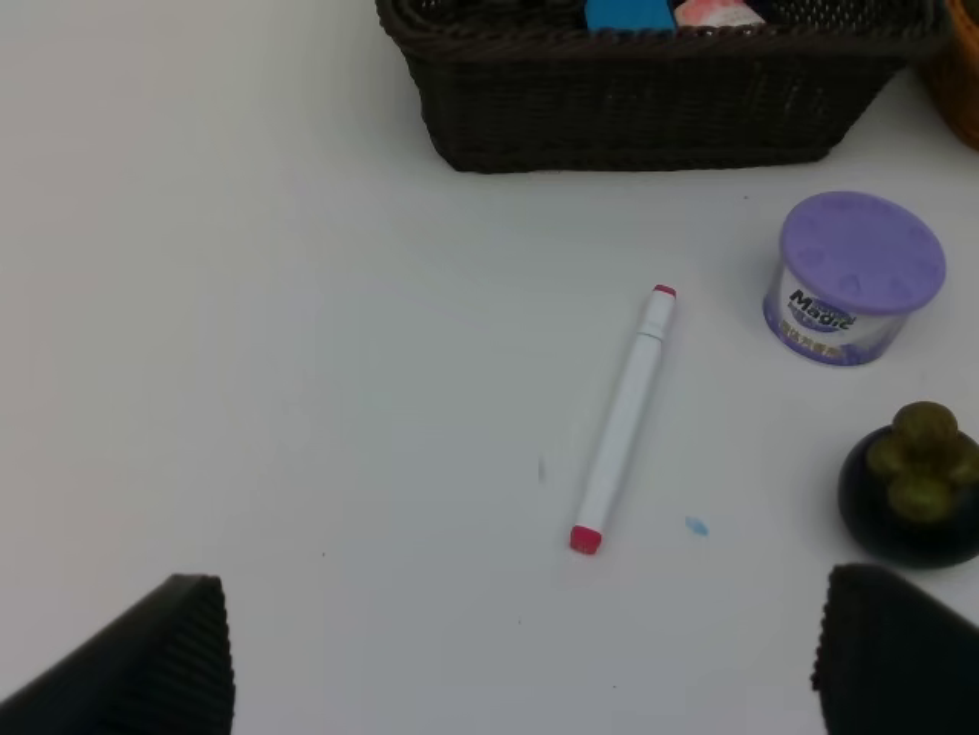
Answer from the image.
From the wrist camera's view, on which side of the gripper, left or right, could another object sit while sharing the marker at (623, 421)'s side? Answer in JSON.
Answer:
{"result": "right"}
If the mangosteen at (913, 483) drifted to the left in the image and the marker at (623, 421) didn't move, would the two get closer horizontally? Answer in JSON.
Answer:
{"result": "yes"}
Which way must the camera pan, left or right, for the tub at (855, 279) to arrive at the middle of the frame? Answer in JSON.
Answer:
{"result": "right"}
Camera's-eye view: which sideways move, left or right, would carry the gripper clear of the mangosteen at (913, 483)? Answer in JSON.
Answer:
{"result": "left"}
